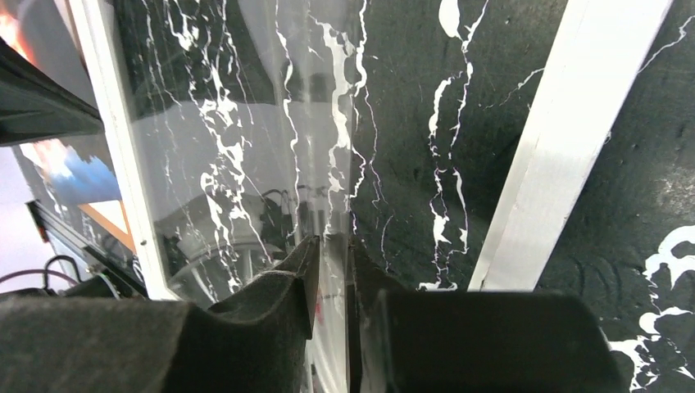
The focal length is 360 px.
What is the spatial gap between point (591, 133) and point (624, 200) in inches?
1.28

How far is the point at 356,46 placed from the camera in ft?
0.55

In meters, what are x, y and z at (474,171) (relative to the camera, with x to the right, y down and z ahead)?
(0.057, -0.013, 0.158)

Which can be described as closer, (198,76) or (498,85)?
(498,85)

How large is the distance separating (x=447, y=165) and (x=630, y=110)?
0.07 m

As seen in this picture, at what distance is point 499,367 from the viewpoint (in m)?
0.03

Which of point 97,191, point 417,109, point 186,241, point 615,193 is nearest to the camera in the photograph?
point 615,193

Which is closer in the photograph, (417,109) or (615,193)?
(615,193)

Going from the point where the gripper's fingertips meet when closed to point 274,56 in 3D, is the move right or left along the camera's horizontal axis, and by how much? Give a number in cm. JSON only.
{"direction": "left", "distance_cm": 3.4}

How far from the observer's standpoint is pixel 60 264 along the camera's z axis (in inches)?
27.85

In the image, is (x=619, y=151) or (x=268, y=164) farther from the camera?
(x=268, y=164)

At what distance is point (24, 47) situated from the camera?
15.50 inches

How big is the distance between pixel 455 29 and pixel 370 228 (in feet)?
0.37

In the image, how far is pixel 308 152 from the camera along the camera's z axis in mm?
212

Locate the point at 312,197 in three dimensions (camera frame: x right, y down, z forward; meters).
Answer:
(-0.022, -0.002, 0.225)

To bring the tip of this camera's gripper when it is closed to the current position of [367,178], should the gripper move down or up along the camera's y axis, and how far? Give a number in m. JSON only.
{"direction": "up", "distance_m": 0.030}

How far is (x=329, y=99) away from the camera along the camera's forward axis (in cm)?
18.8

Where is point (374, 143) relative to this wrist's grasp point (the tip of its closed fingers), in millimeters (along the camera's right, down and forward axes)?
(22, -47, 34)

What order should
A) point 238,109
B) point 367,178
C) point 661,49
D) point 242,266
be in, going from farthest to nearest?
point 242,266 > point 238,109 > point 367,178 > point 661,49

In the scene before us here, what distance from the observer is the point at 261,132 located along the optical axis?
22.8 centimetres

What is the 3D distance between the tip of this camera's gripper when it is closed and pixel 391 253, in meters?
0.07

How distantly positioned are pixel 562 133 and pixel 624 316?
8.5cm

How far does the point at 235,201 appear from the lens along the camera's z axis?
0.904 feet

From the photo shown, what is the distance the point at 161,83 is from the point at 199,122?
4.7 cm

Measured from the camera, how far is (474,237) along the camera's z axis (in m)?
0.17

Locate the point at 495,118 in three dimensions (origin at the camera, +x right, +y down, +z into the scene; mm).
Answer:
(60, -34, 145)

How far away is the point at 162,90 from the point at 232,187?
95mm
